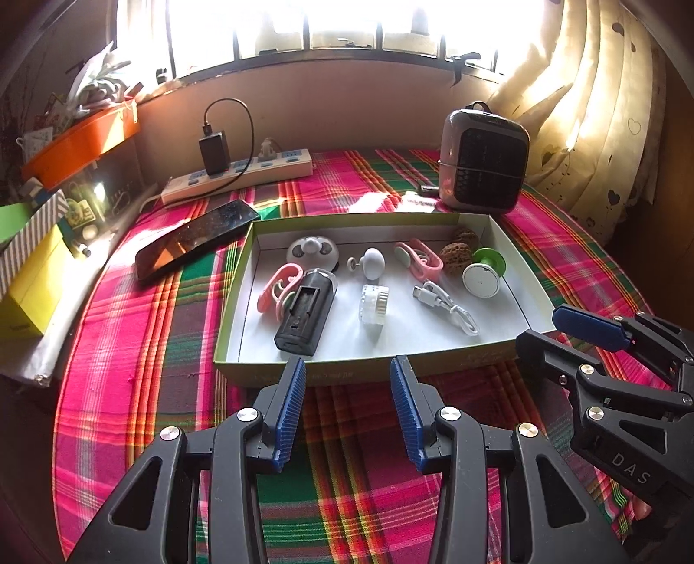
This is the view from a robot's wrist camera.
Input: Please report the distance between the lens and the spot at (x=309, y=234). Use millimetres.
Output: Roughly 244 millimetres from the viewpoint.
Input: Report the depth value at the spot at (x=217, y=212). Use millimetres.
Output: Around 297 millimetres.
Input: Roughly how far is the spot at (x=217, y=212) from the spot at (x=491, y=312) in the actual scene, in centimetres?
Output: Around 32.3 centimetres, point to point.
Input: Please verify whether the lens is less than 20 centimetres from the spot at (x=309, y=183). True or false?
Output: false
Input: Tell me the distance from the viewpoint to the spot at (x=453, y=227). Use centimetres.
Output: About 25.0 centimetres from the camera.
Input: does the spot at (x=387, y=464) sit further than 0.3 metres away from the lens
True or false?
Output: false
